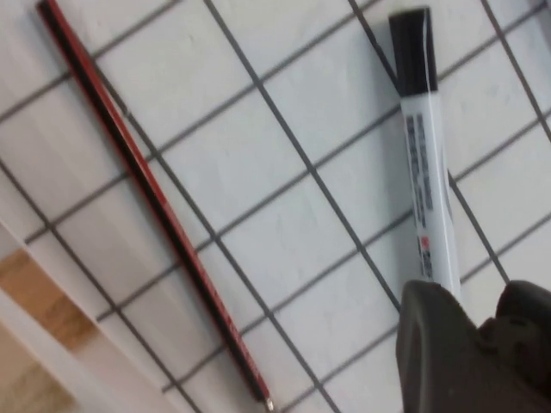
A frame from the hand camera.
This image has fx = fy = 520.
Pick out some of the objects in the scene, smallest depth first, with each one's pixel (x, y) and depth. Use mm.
red and black pencil: [80, 64], 187 mm
white marker: [411, 30], 197 mm

